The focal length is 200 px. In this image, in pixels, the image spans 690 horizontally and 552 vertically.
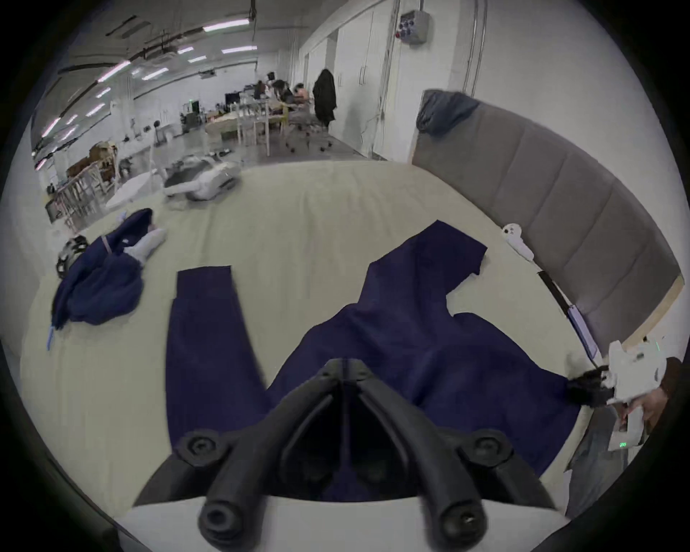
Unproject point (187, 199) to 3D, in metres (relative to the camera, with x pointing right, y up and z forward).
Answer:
(-0.469, 0.229, 0.464)

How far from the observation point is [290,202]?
0.47 metres

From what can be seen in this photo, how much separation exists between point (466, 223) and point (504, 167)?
256 mm

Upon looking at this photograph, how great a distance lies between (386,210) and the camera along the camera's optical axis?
485mm

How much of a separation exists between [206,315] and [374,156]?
2605 mm

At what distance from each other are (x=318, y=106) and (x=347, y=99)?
2.854ft

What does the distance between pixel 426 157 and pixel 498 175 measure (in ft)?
1.22

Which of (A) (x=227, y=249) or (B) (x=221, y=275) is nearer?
(B) (x=221, y=275)

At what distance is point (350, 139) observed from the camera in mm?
2707

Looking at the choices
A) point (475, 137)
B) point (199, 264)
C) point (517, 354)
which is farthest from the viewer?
point (475, 137)

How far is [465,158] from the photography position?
0.58 meters

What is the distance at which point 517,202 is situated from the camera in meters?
0.46

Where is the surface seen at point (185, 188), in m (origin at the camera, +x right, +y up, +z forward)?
(-0.444, 0.248, 0.424)

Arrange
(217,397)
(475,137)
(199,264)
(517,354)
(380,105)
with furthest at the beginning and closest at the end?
(380,105)
(475,137)
(199,264)
(517,354)
(217,397)

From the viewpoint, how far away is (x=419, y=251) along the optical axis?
366 mm

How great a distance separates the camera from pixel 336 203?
483mm

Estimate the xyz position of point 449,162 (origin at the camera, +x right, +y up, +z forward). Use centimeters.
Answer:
(40.9, 44.9, 66.2)

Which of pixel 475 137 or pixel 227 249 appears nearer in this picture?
pixel 227 249

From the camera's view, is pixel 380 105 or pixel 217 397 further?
pixel 380 105

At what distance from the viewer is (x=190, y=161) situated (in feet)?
1.43

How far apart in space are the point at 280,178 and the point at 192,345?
0.55 metres

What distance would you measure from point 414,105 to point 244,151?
7.787 ft

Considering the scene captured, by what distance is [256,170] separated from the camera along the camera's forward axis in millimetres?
635
